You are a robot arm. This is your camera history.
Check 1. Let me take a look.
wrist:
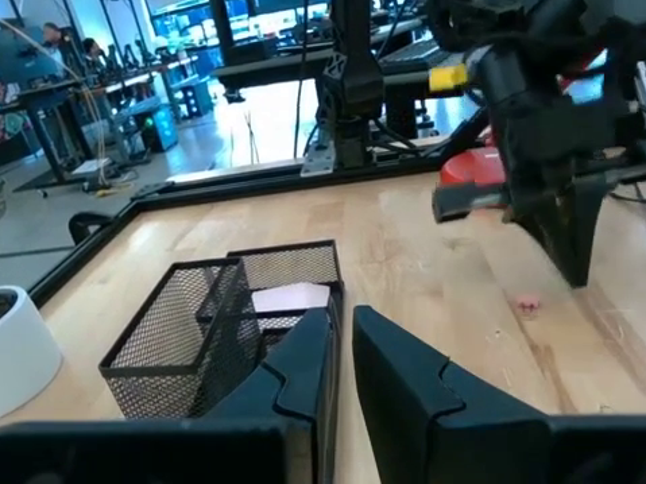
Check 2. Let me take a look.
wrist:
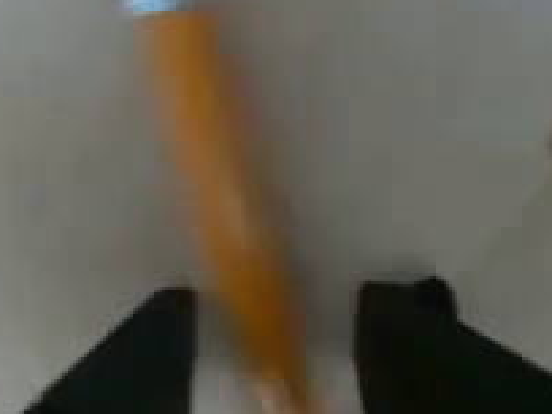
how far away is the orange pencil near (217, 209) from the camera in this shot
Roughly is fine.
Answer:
9 cm.
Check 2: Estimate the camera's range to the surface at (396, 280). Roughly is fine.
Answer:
9 cm.
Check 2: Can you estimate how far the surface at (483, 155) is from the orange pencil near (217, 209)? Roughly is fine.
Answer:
3 cm.
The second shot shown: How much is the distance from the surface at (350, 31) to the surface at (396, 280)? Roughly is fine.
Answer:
3 cm.
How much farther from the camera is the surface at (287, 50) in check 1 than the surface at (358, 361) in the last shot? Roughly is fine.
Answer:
109 cm.
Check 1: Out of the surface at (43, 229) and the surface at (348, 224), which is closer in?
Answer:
The surface at (348, 224).
